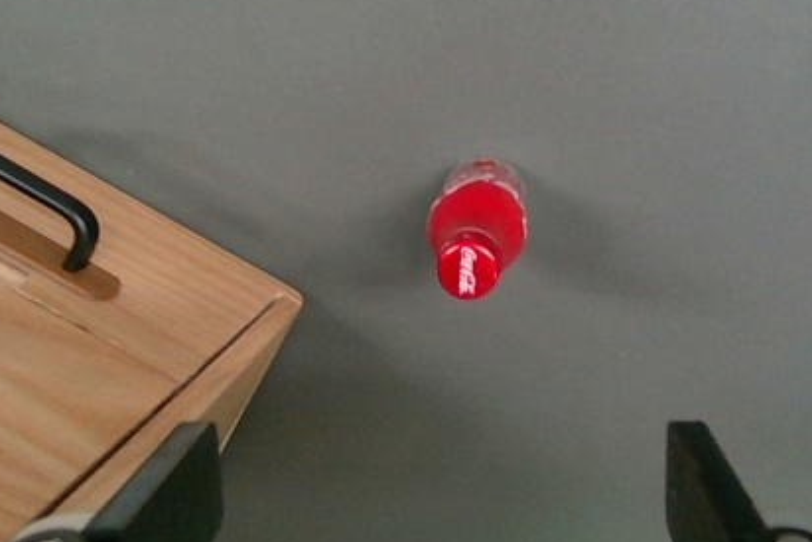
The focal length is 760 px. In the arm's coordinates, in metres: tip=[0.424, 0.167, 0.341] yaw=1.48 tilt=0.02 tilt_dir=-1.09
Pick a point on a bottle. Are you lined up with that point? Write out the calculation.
Bottle: at (479, 209)
Spot straight below the gripper: (469, 245)
Offset right in the image: about 0.004 m
Offset up in the image: about 0.004 m
Image right, in the arm's axes = (cos(yaw), sin(yaw)) = (cos(1.48), sin(1.48)) = (0.091, 0.996)
Image up, in the arm's axes = (-sin(yaw), cos(yaw)) = (-0.996, 0.091)
Move = offset right * image right + offset up * image up = 0.004 * (0.091, 0.996) + 0.004 * (-0.996, 0.091) = (-0.004, 0.004) m
New position = tip + move = (0.424, 0.167) + (-0.004, 0.004) = (0.420, 0.171) m
Length of the move = sqrt((-0.004)^2 + 0.004^2) = 0.006 m
Lined up (within 0.02 m)? 0.006 < 0.02, so yes
